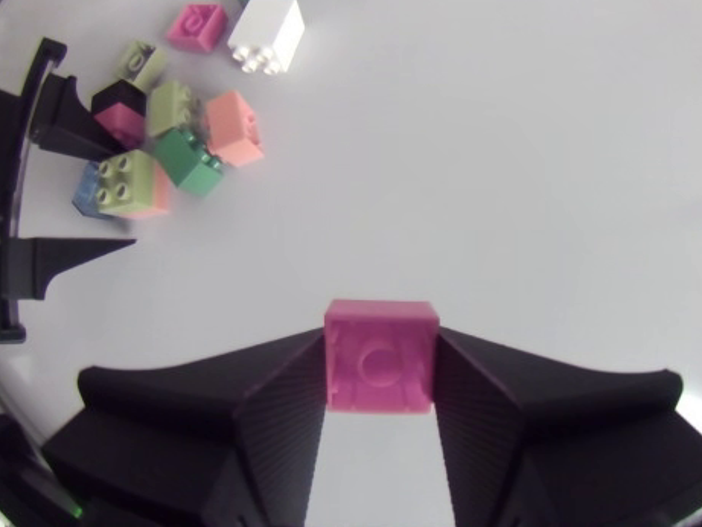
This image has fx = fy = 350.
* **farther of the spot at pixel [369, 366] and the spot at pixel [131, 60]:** the spot at pixel [131, 60]
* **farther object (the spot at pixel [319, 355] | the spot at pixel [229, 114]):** the spot at pixel [229, 114]
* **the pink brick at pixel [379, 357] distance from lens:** 8.9cm
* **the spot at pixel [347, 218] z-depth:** 18.7cm
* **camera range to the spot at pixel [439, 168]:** 18.2cm
